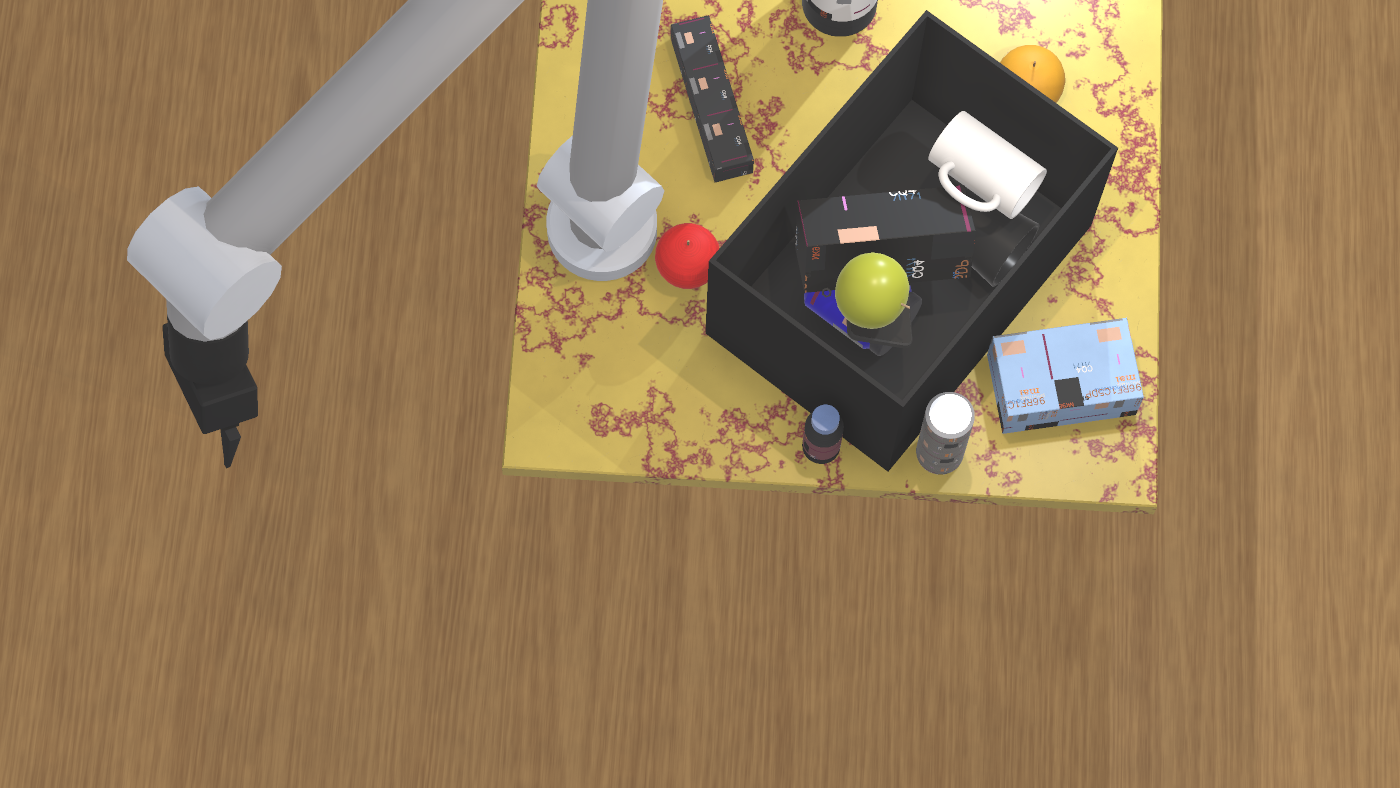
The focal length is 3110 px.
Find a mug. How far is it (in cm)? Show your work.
Location: (985, 167)
Edge pixels: (937, 139), (1026, 203)
Apparent size = sqrt((1026 - 937)^2 + (203 - 139)^2) = 110 px
Physical size ≈ 12.1 cm
Distance = focal length * physical size / apparent size = 3110 * 12.1 / 110 = 342.1 cm
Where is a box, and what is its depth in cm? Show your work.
Location: (887, 229)
Edge pixels: (795, 247), (975, 230)
Apparent size = sqrt((975 - 795)^2 + (247 - 230)^2) = 181 px
Physical size ≈ 19.5 cm
Distance = focal length * physical size / apparent size = 3110 * 19.5 / 181 = 335.1 cm
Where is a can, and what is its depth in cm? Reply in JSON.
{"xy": [945, 432], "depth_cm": 332.5}
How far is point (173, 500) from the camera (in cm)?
433.5
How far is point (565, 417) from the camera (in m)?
3.466
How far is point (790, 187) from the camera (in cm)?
336.8
